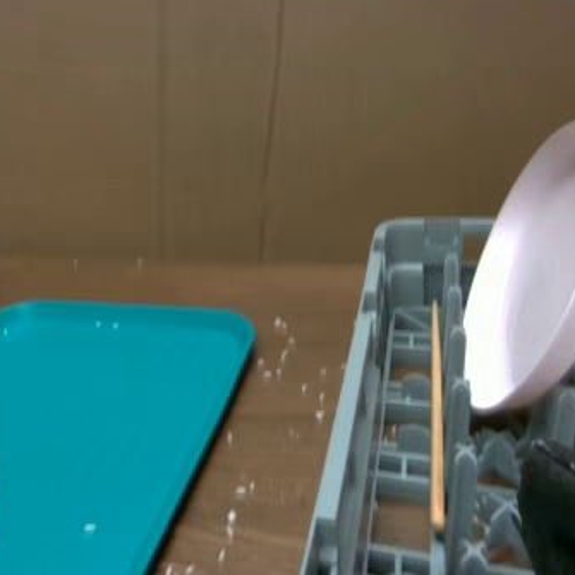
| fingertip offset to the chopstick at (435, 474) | right by 10.4 cm, down by 17.0 cm, forward by 16.7 cm |
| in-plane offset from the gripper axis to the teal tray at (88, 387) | left by 14.4 cm, down by 22.6 cm |
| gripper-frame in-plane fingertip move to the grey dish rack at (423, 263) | right by 15.1 cm, down by 13.6 cm |
